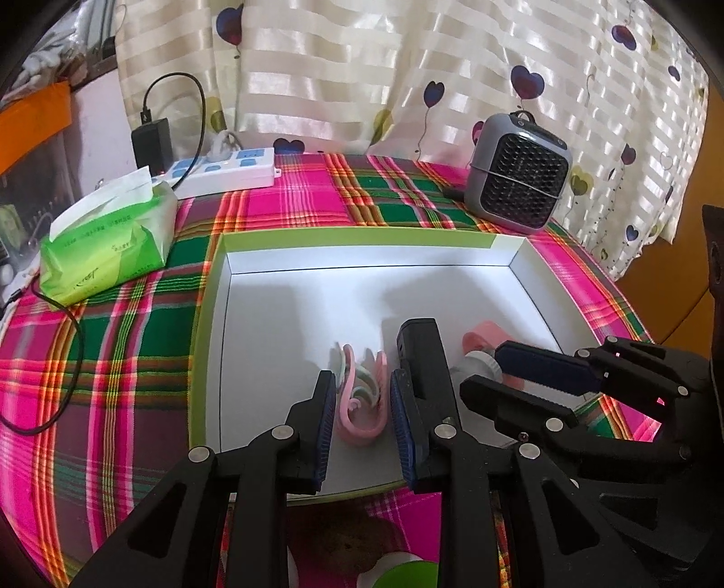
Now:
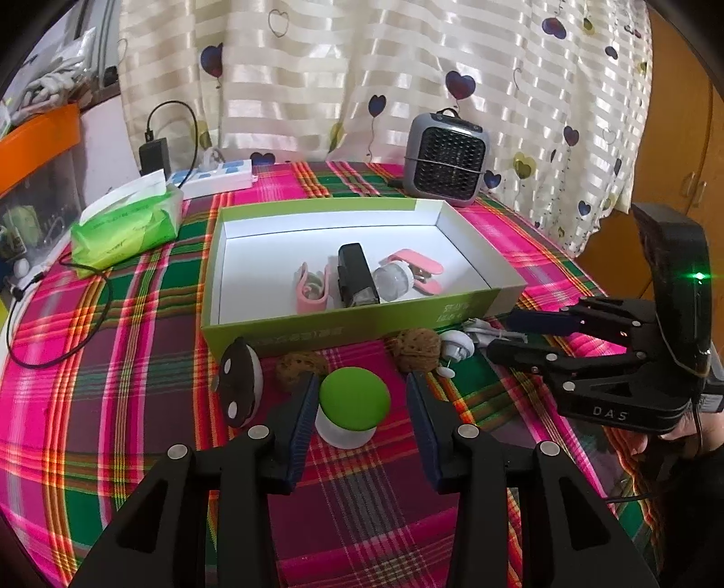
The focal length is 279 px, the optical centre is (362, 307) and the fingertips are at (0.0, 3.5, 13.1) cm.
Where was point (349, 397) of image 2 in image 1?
out of view
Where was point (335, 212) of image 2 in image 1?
[386, 246]
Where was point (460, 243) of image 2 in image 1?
[538, 295]
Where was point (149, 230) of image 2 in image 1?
[127, 256]
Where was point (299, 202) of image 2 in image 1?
[337, 228]
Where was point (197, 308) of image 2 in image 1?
[187, 399]
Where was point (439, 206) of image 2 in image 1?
[519, 243]
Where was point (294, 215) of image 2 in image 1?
[329, 247]
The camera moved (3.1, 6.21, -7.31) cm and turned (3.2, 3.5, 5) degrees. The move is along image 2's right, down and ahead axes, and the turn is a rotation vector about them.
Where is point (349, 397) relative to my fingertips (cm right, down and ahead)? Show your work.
In image 1: out of view, so can't triangulate
Estimated depth ≈ 12.3 cm
Right of the camera ≈ -0.6 cm
Down from the camera ≈ 4.2 cm
From the fingertips = (right, down, depth) - fingertips = (-0.6, 4.2, 12.3) - (0.0, 3.5, 13.1) = (-0.6, 0.7, -0.8) cm
Would closing now pinch that exact spot? yes
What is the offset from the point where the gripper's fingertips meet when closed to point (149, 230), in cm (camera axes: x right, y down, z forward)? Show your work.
In image 1: (127, 256)
Lens distortion: too large to triangulate
Estimated depth ≈ 20.6 cm
Right of the camera ≈ -20.8 cm
Down from the camera ≈ -7.4 cm
From the fingertips = (right, down, depth) - fingertips = (-20.8, -7.4, 20.6) - (0.0, 3.5, 13.1) = (-20.8, -10.9, 7.5) cm
Would closing now pinch that exact spot? no
